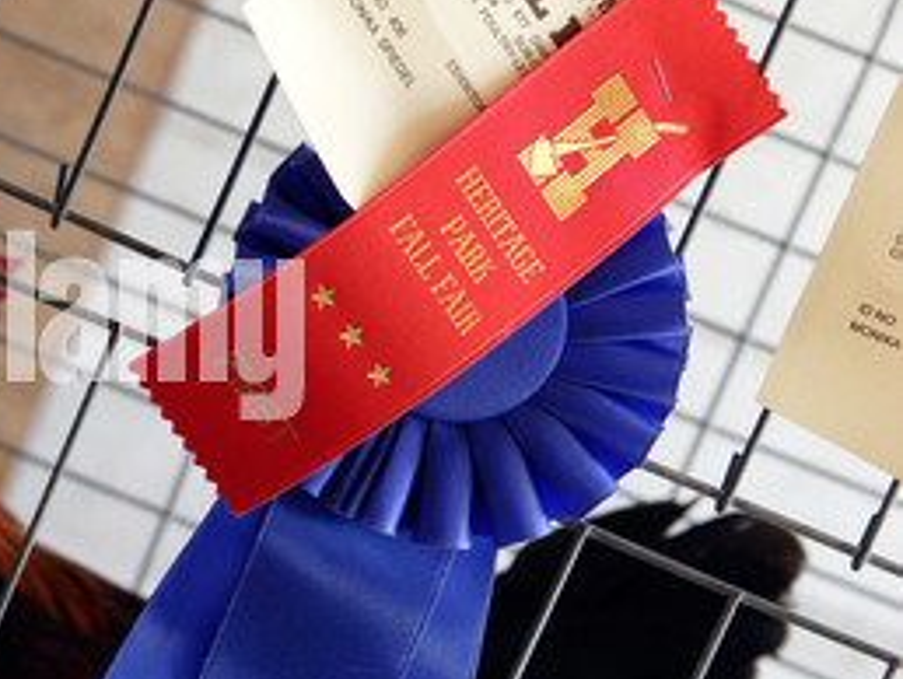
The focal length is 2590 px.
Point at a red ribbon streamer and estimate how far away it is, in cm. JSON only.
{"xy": [463, 246], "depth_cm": 54.1}
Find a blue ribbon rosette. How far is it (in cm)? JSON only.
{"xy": [362, 589], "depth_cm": 57.2}
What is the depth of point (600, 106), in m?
0.539
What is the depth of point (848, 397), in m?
0.550
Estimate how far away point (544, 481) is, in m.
0.564
